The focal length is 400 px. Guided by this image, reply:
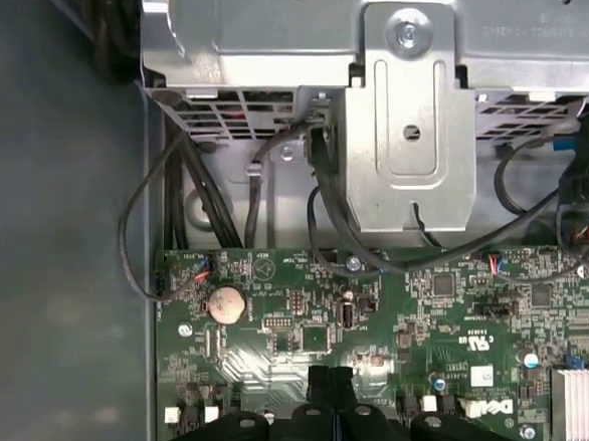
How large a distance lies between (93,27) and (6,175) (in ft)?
0.22

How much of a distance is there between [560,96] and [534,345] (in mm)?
144

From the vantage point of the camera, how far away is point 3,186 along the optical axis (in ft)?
0.33

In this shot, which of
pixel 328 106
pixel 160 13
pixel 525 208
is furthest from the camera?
pixel 525 208

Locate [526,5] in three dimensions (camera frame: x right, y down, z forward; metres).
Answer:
(0.087, -0.081, 0.147)

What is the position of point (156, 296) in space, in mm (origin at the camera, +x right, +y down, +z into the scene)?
(-69, 38, 199)

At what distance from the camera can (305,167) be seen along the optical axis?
9.39 inches

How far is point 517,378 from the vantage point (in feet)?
0.74

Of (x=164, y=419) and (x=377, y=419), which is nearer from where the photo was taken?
(x=377, y=419)

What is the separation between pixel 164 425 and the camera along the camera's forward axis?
0.22m

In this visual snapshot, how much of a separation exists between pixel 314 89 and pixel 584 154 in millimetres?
126

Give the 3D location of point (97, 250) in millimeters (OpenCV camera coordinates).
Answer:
(-77, 12, 157)

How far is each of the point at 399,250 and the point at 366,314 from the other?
0.04 meters

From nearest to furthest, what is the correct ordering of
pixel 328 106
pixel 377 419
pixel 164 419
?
pixel 377 419, pixel 328 106, pixel 164 419

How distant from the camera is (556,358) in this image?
0.742ft

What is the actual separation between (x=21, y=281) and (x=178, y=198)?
135 millimetres

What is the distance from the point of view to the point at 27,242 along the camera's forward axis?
0.11m

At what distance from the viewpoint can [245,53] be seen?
0.475ft

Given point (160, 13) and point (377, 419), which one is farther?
point (160, 13)

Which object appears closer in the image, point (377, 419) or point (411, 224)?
point (377, 419)

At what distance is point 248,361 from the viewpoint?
0.22 m

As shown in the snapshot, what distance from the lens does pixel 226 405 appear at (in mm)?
219

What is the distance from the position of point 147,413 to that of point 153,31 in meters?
0.19
